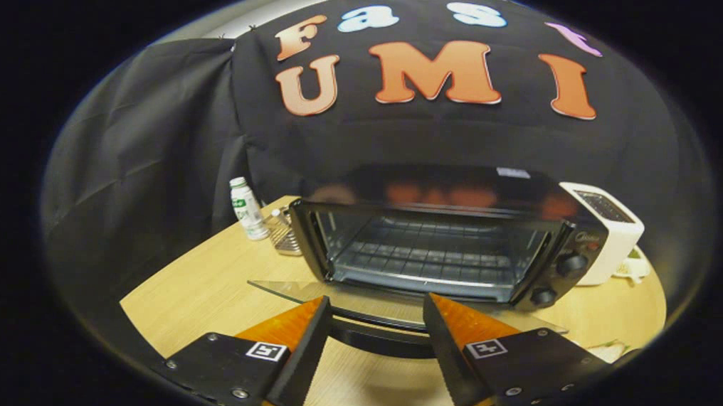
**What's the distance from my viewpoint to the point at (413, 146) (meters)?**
About 0.733 meters from the camera.

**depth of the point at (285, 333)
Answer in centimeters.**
Approximately 9.2 centimeters.

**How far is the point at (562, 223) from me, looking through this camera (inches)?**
About 6.5 inches.

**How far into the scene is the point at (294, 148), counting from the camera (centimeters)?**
Looks like 95.8 centimeters.

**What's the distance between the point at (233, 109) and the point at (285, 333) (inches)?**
Somewhere around 49.7 inches.

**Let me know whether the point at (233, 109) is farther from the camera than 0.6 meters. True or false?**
true

